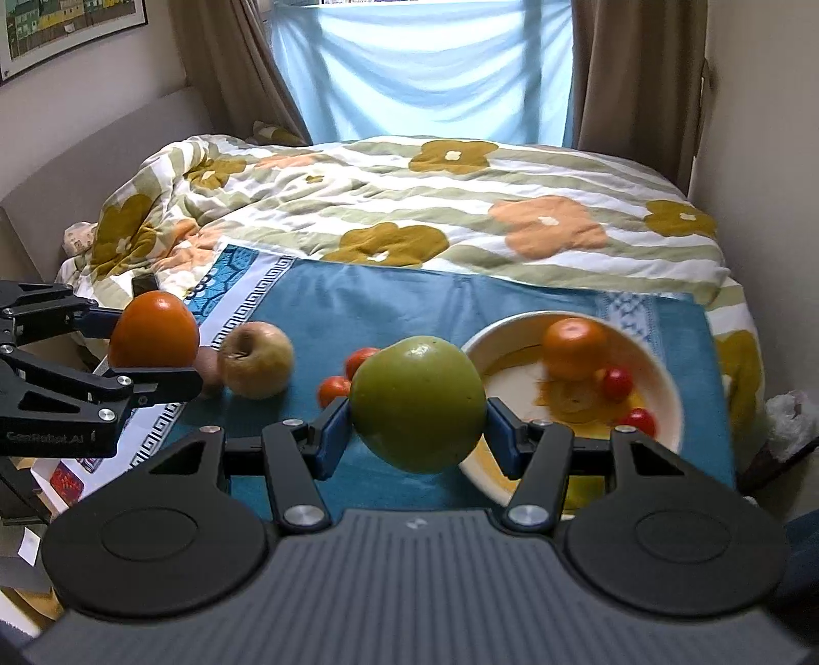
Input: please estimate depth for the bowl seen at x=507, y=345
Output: 347 millimetres.
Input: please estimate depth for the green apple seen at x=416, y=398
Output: 117 millimetres.
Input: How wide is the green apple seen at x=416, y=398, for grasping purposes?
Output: 46 millimetres.
